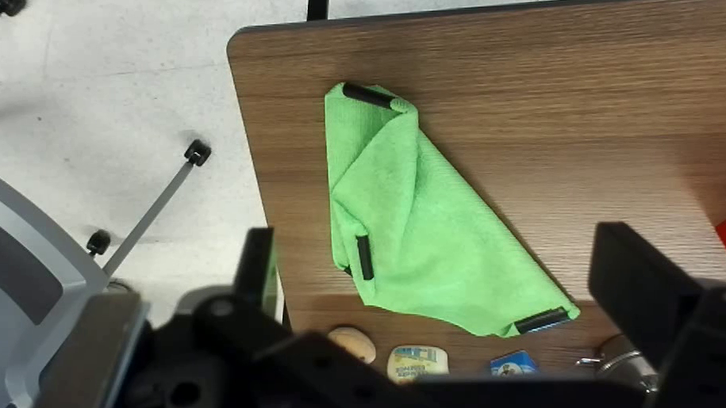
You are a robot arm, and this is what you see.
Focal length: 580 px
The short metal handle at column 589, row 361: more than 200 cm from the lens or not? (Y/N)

N.

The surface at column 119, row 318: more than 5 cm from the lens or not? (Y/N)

Y.

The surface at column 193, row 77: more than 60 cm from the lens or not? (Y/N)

Y.

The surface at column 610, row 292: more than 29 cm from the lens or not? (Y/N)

N.

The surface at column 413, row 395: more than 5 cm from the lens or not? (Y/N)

Y.

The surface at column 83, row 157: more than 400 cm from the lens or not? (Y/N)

N.

